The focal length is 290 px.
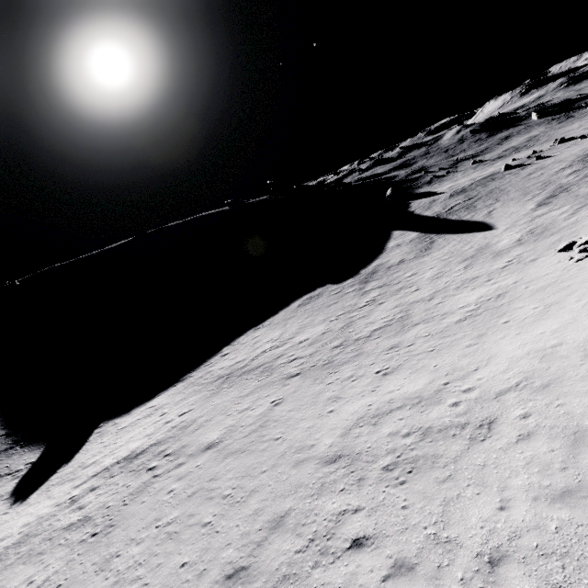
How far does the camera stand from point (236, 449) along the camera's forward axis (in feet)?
49.0

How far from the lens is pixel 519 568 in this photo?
20.5ft

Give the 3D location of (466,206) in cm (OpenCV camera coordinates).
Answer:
(2503, -1275, 4272)

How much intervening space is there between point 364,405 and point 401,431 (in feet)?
8.53

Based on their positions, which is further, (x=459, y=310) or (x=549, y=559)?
(x=459, y=310)

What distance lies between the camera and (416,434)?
10.9 metres

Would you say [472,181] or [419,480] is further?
[472,181]

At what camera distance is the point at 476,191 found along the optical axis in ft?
152

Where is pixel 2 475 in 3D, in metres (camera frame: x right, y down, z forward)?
(-25.81, 16.06, 26.02)

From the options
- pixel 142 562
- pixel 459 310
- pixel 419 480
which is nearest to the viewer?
pixel 419 480

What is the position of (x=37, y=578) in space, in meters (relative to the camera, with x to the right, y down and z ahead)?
(-10.99, 12.17, 12.58)

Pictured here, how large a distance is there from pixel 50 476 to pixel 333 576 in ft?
87.6

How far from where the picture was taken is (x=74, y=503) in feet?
57.7

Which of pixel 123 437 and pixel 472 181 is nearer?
pixel 123 437

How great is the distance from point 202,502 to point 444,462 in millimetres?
9802

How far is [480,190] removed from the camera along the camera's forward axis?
45.6 metres

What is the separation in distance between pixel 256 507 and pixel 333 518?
325 centimetres

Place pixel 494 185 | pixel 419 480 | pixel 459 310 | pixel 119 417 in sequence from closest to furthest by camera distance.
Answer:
pixel 419 480 → pixel 459 310 → pixel 119 417 → pixel 494 185

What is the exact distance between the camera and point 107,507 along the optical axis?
50.4 ft

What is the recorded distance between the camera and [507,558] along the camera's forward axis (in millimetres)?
6512

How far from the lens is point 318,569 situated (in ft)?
26.5

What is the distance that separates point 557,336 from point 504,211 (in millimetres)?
28168

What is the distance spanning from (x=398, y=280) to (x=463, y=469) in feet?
75.9
